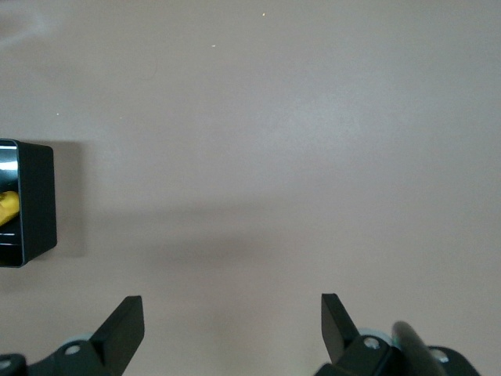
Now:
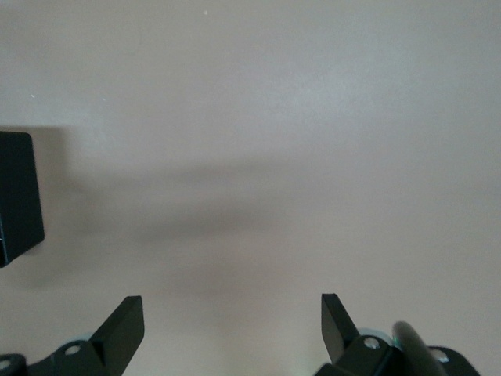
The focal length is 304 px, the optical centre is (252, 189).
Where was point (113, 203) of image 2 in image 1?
[124, 211]
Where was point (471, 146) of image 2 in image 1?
[447, 162]
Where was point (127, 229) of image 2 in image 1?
[135, 237]
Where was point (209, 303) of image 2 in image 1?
[209, 309]
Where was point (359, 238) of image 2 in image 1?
[350, 246]
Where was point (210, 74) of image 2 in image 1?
[216, 96]
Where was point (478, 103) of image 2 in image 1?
[451, 124]
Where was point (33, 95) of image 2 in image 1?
[57, 114]
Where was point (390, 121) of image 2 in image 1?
[374, 139]
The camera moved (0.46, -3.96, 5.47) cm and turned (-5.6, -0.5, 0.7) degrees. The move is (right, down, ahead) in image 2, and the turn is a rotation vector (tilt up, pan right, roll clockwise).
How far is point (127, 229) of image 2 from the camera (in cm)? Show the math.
Match in image 1: (135, 237)
Lens distortion: small
Corrected for the turn = (135, 237) rotated by (5.6, 0.5, -0.7) degrees = (140, 208)
Disparity in y = 208 - 229 = -21 px
Pixels from centre = 208 - 189 = 19 px
Depth = (focal length · move down - pixels from centre · move ahead) / disparity = (304 · (-3.96) - 19 · 5.47) / (-21) = (-1203.84 - 103.93) / (-21) = -1307.77 / (-21) = 62.3 cm
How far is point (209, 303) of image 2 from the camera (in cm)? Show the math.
Match in image 1: (209, 309)
Lens distortion: small
Corrected for the turn = (209, 309) rotated by (5.6, 0.5, -0.7) degrees = (214, 276)
Disparity in y = 276 - 303 = -27 px
Pixels from centre = 276 - 189 = 87 px
Depth = (focal length · move down - pixels from centre · move ahead) / disparity = (304 · (-3.96) - 87 · 5.47) / (-27) = (-1203.84 - 475.89) / (-27) = -1679.73 / (-27) = 62.2 cm
